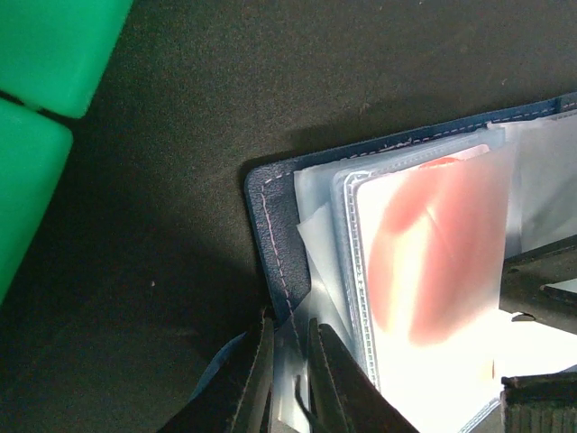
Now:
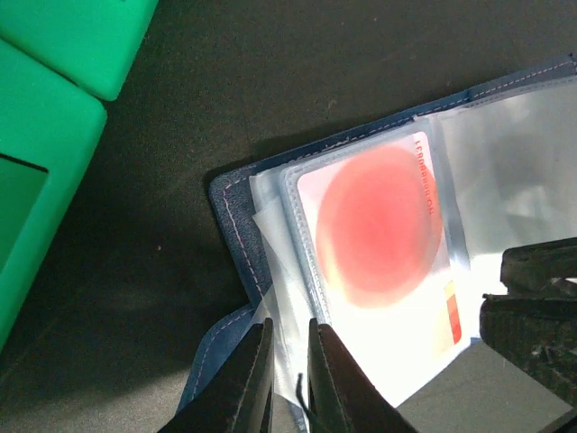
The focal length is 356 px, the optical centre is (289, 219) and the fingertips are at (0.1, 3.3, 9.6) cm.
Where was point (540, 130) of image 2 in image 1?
out of view
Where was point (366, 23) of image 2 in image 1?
[412, 6]
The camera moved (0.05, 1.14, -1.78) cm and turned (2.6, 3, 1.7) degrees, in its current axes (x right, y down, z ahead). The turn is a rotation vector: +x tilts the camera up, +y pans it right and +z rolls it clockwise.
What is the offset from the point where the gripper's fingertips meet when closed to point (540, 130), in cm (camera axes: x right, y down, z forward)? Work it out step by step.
Same point in image 1: out of view, so can't triangulate
Estimated depth ≈ 14.4 cm
Right of the camera ≈ 10.3 cm
Down from the camera ≈ -3.7 cm
From the fingertips = (right, down, depth) - fingertips = (10.3, -3.7, 14.4) - (0.1, 3.3, 9.6) = (10.2, -7.0, 4.8) cm
Between the fingers? no
